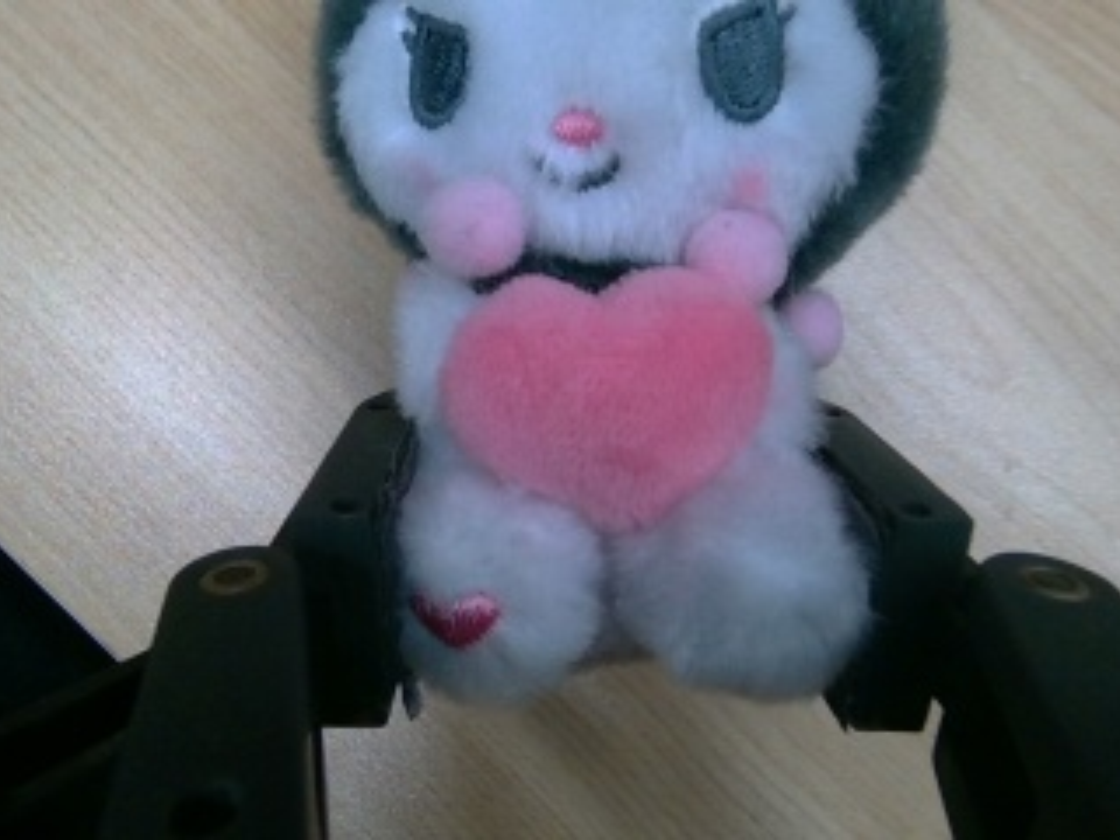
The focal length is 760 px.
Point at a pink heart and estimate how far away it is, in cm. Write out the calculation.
Position in the image: (603, 386)
Opposite edges: (480, 313), (740, 442)
Apparent size = √((740 − 480)² + (442 − 313)²) = 290 px
Physical size ≈ 2.5 cm
Distance = focal length × physical size ÷ apparent size = 760 × 2.5 ÷ 290 = 6.6 cm
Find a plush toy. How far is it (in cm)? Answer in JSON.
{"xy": [624, 159], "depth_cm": 6.6}
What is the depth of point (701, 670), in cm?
6.8
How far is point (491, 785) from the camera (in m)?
0.12
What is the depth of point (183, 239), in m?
0.13
